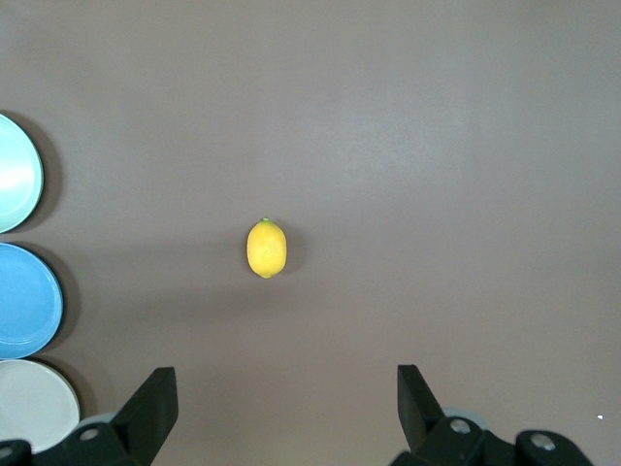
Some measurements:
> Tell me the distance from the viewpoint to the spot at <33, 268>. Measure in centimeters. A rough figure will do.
Looks like 61 centimeters.
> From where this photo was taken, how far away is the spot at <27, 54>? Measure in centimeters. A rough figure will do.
Roughly 58 centimeters.
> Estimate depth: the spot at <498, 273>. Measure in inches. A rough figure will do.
The depth is 24 inches.
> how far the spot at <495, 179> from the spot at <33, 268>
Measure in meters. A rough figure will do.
Straight line: 0.76 meters.
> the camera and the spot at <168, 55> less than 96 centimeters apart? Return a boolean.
True
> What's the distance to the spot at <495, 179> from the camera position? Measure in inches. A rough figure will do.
24 inches from the camera.
